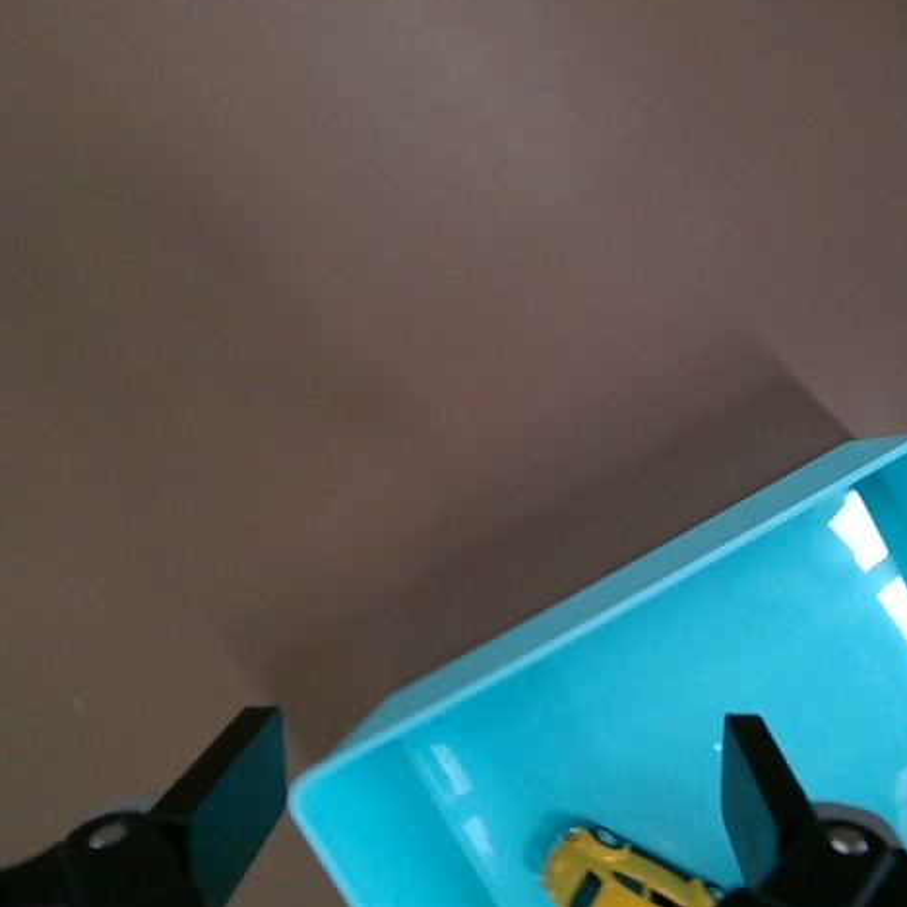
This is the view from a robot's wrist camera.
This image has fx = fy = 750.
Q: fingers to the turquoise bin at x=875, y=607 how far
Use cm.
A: Around 29.8 cm, I'd say.
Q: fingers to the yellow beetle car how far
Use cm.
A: Around 28.4 cm, I'd say.
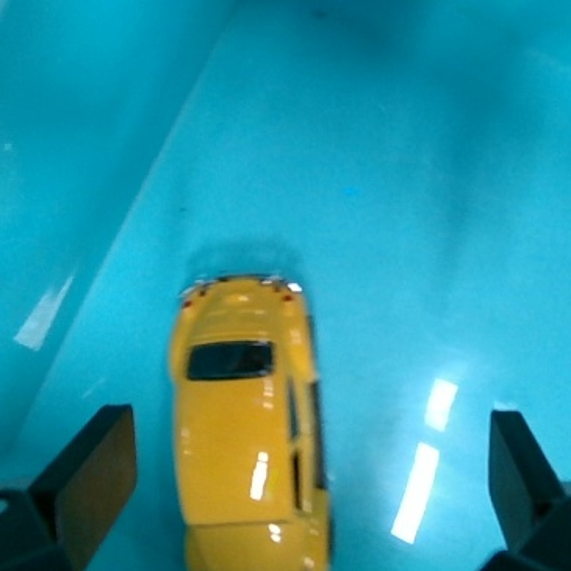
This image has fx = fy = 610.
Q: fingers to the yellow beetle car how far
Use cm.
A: Around 2.6 cm, I'd say.
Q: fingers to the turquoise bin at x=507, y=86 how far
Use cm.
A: Around 12.7 cm, I'd say.
